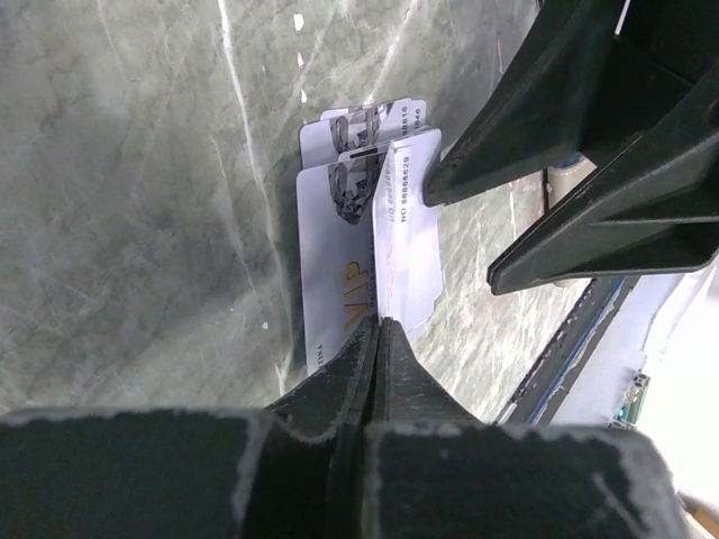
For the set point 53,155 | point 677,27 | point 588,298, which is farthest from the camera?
point 588,298

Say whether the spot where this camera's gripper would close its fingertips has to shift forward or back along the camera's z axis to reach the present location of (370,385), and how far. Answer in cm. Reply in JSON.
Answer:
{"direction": "back", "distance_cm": 5.5}

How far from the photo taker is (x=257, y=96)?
0.139 metres

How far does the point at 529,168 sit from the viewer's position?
0.197 m

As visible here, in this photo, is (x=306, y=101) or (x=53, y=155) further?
(x=306, y=101)

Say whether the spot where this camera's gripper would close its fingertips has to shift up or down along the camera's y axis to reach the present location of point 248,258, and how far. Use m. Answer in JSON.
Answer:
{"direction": "up", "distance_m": 0.022}

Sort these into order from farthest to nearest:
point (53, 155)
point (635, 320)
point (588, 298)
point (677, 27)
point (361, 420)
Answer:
1. point (635, 320)
2. point (588, 298)
3. point (677, 27)
4. point (53, 155)
5. point (361, 420)

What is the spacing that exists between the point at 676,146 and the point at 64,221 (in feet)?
0.510

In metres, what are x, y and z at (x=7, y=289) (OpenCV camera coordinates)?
(-0.077, 0.004, 0.112)

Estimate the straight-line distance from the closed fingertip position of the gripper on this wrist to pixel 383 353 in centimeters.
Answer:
3.8

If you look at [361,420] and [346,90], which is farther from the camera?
[346,90]

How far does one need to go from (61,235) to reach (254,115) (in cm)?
5.8

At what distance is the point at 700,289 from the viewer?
2.807 ft

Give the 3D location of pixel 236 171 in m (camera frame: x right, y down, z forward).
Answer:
(-0.035, -0.028, 0.142)

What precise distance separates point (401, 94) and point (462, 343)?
159 millimetres

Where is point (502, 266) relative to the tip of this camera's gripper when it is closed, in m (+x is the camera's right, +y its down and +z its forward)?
(0.038, -0.019, 0.001)

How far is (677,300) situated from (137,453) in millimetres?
998

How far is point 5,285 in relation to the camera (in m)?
0.112

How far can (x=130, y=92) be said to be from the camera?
4.57 inches

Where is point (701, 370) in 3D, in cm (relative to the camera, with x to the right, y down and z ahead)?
(106.8, 31.4, 141.1)

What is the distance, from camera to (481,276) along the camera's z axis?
27.5 cm

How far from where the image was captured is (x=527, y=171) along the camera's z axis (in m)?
0.198

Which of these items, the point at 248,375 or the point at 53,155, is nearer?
the point at 53,155

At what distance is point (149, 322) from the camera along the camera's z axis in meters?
0.139

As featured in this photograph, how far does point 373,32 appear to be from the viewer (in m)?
0.160

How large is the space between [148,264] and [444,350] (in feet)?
0.588

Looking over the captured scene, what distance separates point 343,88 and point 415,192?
0.047m
